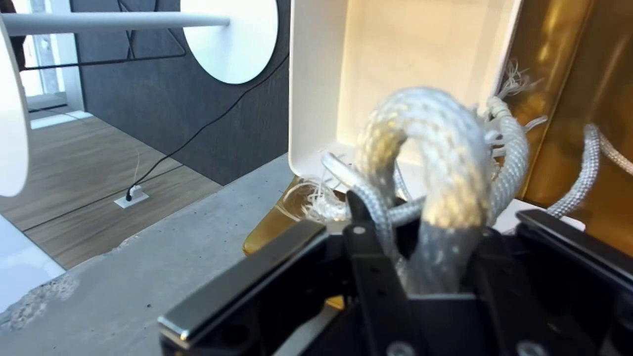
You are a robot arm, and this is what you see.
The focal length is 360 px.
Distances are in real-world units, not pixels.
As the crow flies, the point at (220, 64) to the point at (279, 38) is 0.4 m.
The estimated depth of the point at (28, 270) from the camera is 1.4 m.
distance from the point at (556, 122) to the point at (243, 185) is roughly 0.8 m
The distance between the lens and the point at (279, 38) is 1.6 m.
